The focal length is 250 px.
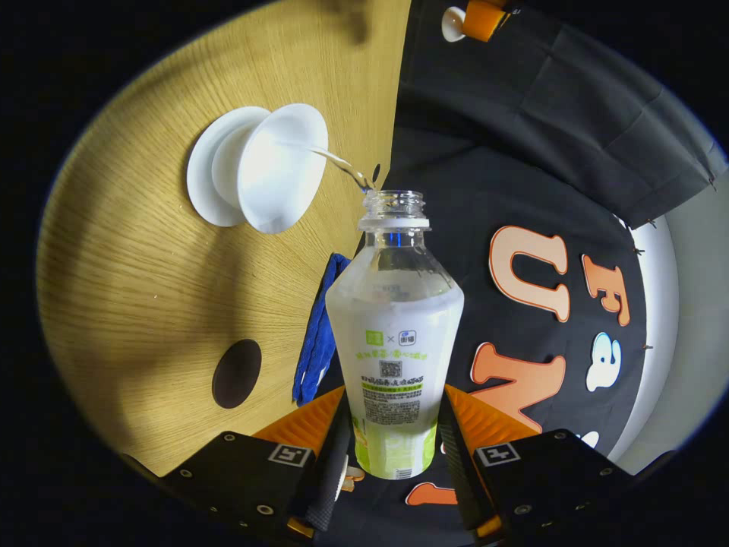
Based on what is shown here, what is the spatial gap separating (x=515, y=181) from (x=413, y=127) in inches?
17.56

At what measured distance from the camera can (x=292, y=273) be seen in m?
0.32

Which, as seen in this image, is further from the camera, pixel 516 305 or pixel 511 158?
pixel 511 158

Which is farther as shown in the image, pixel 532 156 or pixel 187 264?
pixel 532 156

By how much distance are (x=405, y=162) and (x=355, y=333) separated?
2.656 ft

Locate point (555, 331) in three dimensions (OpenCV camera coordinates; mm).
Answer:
(554, 193, 532)

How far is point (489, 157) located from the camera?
764 millimetres

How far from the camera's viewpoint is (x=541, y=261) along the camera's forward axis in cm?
61.7

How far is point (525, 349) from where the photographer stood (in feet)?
1.70

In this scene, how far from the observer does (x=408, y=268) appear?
9.4 cm

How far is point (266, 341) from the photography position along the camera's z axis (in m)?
0.29

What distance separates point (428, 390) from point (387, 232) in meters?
0.08

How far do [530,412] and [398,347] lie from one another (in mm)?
693

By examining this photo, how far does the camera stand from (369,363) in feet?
0.30

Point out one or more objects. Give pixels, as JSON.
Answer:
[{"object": "water bottle", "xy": [394, 327]}, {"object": "dark round coaster", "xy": [236, 373]}]

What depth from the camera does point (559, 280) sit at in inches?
23.40

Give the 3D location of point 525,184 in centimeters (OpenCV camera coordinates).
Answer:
(59.8, -39.3, 72.2)
